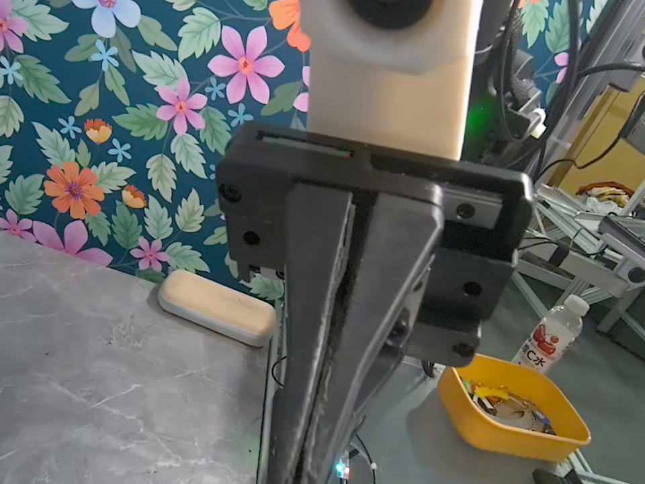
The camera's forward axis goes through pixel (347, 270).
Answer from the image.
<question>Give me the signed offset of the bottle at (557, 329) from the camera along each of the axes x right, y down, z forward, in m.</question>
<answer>0.439, 0.088, 0.844</answer>
